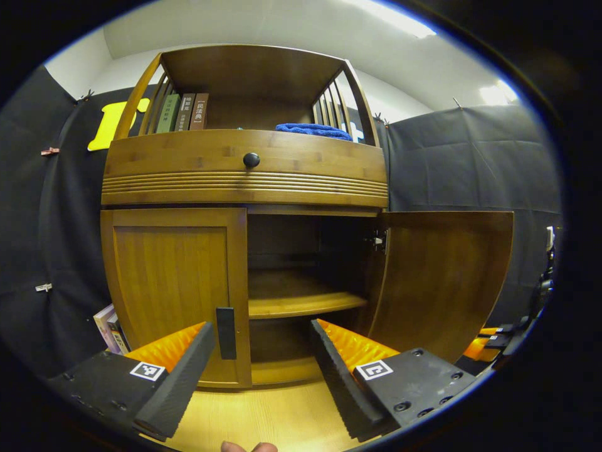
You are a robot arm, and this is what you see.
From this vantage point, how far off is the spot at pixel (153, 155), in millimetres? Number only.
260
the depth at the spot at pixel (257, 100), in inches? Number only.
27
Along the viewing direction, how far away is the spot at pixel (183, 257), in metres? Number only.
0.29
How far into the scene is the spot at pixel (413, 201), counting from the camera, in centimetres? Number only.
101
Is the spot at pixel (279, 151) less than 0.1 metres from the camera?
No.
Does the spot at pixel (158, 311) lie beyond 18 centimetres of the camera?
Yes.
